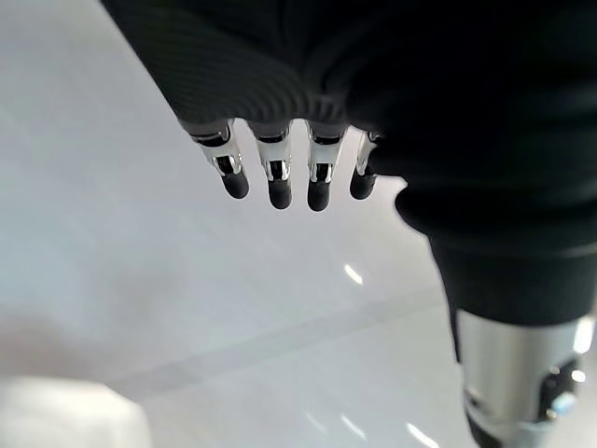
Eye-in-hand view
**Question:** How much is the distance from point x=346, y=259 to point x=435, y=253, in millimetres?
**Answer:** 583

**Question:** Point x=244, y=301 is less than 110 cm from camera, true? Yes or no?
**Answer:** Yes.

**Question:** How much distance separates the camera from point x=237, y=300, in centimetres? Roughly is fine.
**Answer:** 63

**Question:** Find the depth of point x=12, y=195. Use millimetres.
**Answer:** 584

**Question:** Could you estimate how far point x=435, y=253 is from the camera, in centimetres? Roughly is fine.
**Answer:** 8

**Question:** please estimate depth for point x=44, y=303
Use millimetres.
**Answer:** 579

